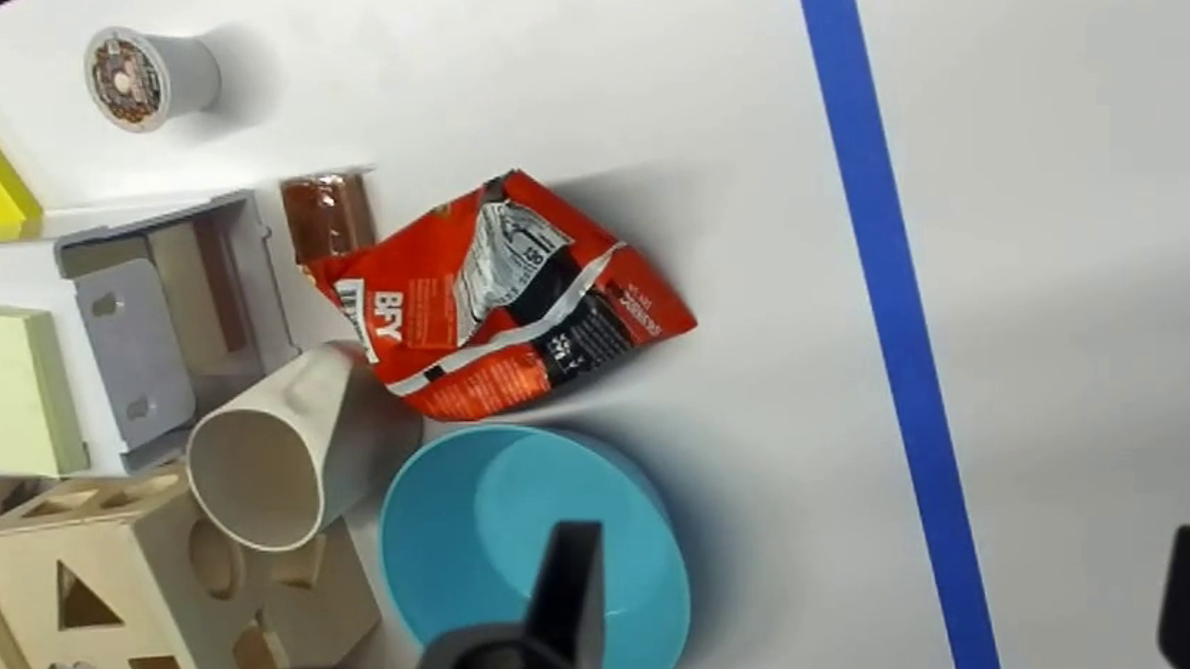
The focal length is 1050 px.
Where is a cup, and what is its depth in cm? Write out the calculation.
Pixel: (295, 453)
Opposite edges: (258, 382), (344, 512)
Size in pixels = √((344 - 258)² + (512 - 382)²) = 156 px
Actual size ≈ 7.6 cm
Depth = focal length × actual size / size in pixels = 1050 × 7.6 / 156 = 51.2 cm
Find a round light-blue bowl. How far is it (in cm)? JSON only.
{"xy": [499, 477], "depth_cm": 59.8}
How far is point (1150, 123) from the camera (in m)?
0.444
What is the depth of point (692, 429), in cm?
56.4
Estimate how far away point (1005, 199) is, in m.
0.473
